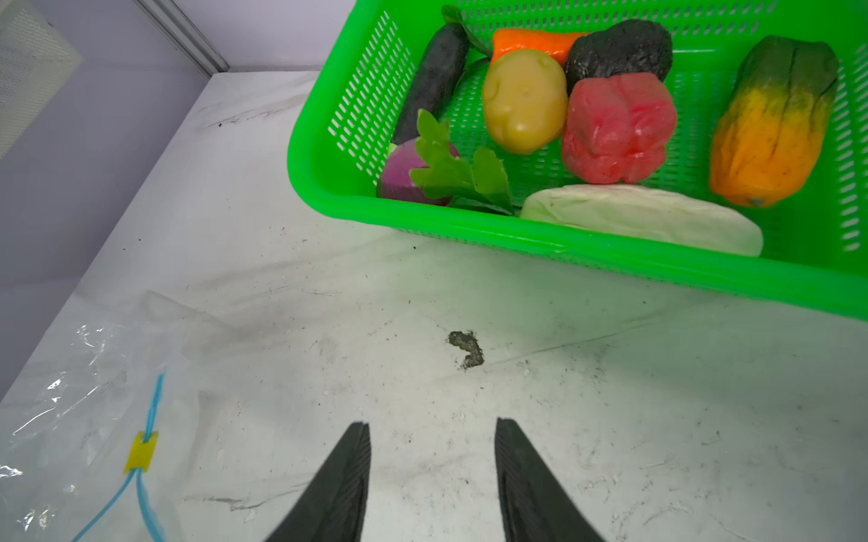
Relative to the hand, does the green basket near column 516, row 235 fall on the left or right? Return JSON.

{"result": "right"}

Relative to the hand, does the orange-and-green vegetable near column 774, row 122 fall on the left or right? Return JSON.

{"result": "right"}

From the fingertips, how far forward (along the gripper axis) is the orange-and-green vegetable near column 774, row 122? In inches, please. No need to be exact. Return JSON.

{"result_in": 5}

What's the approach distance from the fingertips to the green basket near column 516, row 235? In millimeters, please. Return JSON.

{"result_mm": 75}

